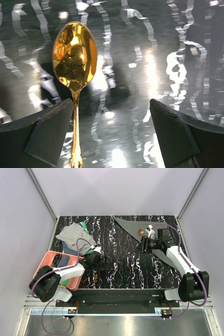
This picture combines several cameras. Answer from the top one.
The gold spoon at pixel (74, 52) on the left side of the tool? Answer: yes
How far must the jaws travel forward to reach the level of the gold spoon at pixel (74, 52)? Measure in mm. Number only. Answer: 24
